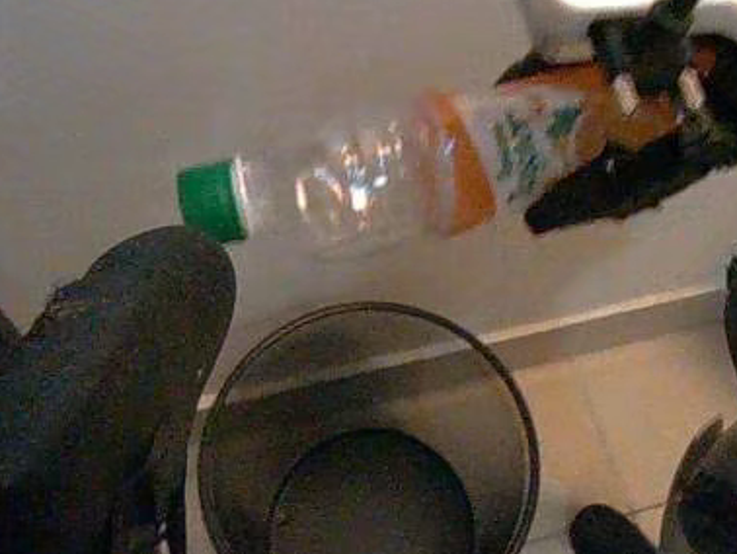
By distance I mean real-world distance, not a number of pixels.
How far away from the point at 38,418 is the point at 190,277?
1.09 inches

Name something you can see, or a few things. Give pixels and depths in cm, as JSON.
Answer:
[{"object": "bottle", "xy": [424, 160], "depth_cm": 25.3}, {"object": "empty wastebasket", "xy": [365, 474], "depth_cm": 86.2}]

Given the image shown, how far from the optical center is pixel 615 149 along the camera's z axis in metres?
0.243

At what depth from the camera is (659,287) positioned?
0.916 metres

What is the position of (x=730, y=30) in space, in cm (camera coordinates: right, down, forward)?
(9.1, -6.2, 19.0)

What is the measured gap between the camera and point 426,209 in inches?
10.29

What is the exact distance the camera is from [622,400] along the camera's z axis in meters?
0.936

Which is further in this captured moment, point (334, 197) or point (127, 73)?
point (127, 73)

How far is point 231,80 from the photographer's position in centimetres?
48.3

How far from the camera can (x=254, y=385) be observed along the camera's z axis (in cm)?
77.3

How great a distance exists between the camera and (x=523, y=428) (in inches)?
26.82

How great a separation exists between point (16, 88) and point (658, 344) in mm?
782

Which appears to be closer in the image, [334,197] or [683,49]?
[683,49]

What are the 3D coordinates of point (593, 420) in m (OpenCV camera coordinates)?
(0.262, 0.165, 0.927)

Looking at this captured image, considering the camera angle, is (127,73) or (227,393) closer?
(127,73)

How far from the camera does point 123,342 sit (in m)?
0.073

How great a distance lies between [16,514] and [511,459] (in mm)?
694

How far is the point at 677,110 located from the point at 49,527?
7.50 inches
